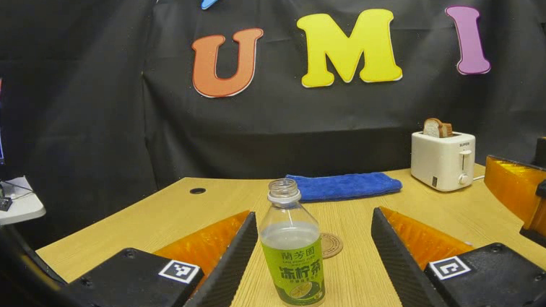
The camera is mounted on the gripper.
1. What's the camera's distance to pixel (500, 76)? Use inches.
19.1 inches
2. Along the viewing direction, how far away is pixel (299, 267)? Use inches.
7.7 inches
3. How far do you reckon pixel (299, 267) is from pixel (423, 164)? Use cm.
51.7 centimeters
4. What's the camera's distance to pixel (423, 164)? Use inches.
21.0 inches
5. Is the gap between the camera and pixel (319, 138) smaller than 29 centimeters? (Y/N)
N
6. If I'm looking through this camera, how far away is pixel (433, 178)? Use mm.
483 millimeters
